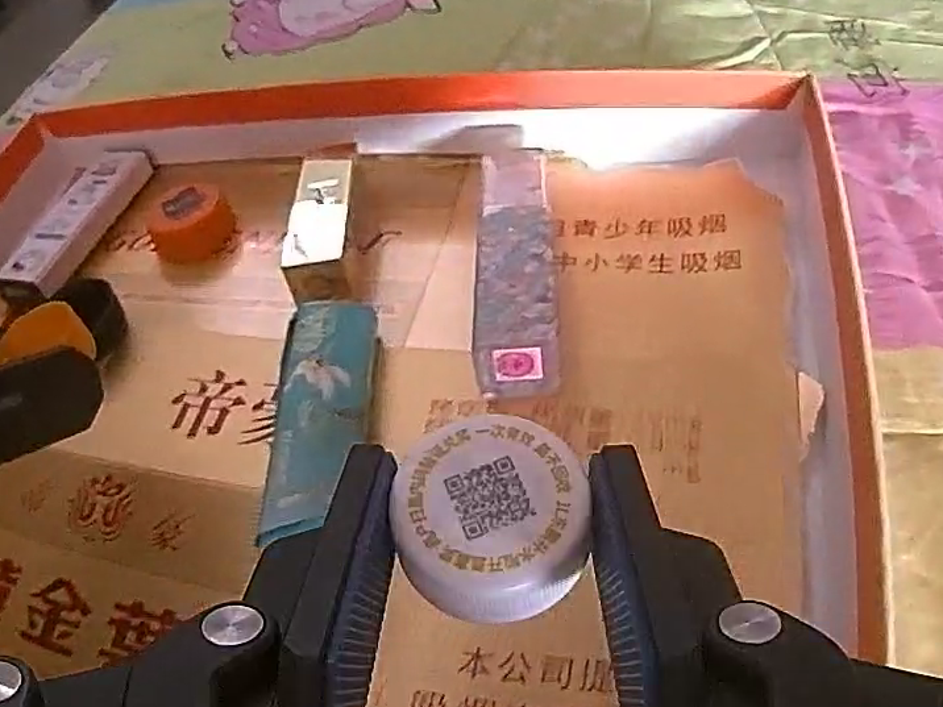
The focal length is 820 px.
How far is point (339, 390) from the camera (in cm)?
19.2
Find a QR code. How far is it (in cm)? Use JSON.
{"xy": [489, 514], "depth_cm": 11.1}
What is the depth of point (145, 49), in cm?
40.1
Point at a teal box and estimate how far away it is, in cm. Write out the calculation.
Pixel: (318, 412)
Edge pixels: (273, 419), (366, 433)
Apparent span = √((366 − 273)² + (433 − 419)²) = 94 px
Real span ≈ 2.3 cm
Distance from the camera = focal length × real span / apparent span = 820 × 2.3 / 94 = 20.1 cm
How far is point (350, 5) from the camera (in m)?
0.39
